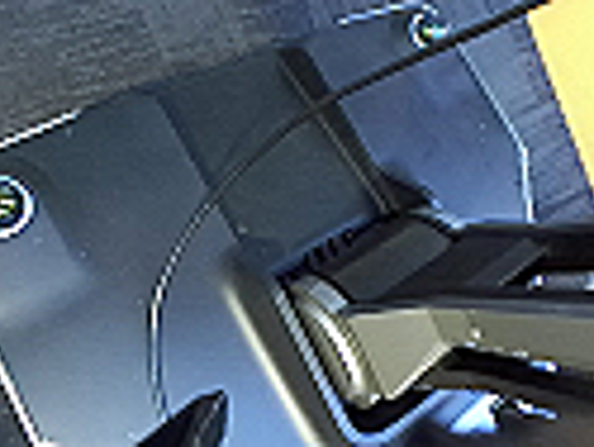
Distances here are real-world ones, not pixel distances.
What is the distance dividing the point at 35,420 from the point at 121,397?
6.7 centimetres

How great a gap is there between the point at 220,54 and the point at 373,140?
1.266 feet

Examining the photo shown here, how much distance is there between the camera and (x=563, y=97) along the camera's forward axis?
3.698 feet

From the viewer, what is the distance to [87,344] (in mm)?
357

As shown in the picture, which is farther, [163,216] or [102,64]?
[102,64]

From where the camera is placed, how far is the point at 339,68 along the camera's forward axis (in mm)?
522

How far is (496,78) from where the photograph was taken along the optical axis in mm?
1043

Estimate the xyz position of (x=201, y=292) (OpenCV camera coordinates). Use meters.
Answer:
(-0.090, 0.065, 0.398)

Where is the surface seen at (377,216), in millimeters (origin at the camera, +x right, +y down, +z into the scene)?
(96, -8, 515)

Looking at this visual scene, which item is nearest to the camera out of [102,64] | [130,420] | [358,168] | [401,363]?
[401,363]

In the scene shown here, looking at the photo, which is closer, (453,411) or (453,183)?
(453,411)

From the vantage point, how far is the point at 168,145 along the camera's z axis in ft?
1.398

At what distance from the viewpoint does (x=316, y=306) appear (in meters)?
0.360

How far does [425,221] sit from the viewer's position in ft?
1.369

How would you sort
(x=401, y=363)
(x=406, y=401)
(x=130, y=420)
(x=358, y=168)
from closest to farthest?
(x=401, y=363), (x=130, y=420), (x=406, y=401), (x=358, y=168)

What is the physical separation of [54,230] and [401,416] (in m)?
0.360

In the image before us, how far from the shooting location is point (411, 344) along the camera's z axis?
0.291 meters

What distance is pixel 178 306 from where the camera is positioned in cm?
38.8

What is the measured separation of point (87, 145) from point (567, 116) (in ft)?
3.845

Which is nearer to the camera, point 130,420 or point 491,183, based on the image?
point 130,420

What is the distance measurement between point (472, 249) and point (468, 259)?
0.068 feet

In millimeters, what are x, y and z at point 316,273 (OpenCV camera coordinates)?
(17, 45, 386)

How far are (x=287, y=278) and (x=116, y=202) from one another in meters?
0.186
